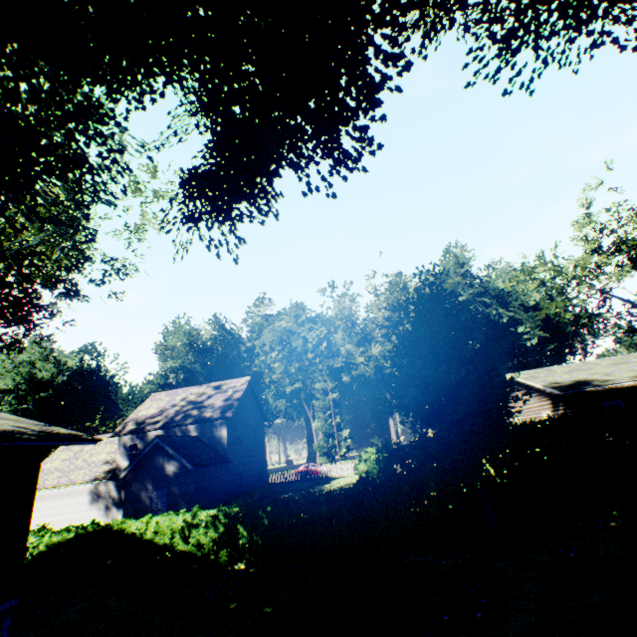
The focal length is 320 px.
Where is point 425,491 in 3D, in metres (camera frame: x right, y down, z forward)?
(3.65, 5.89, 10.87)

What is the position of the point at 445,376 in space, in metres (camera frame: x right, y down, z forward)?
(4.44, 2.04, 11.13)

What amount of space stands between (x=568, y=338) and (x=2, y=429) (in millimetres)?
83640

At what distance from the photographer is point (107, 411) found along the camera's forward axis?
73375mm

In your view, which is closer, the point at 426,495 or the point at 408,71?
the point at 408,71

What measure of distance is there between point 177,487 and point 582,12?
28.6 metres

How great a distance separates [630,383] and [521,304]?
54.8 meters

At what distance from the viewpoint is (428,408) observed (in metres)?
10.2

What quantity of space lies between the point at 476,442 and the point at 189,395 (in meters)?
29.6

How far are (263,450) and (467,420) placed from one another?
29.3 m

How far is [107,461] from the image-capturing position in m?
29.6

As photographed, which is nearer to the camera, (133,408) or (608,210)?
(608,210)

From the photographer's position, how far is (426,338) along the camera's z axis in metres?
11.4

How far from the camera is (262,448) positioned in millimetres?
34625

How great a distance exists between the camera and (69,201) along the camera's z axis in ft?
42.4

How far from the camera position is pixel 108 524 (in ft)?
40.1

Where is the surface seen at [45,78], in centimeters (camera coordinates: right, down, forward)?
(-813, -715, 948)

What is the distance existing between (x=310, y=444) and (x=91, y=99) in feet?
240

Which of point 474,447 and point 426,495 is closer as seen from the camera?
point 474,447

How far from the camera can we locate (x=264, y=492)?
96.1 ft

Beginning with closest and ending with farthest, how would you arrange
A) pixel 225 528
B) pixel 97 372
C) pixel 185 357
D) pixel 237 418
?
pixel 225 528 → pixel 237 418 → pixel 185 357 → pixel 97 372

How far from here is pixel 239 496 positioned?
25000 mm

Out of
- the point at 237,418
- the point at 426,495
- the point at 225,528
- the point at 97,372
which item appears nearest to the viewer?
the point at 426,495
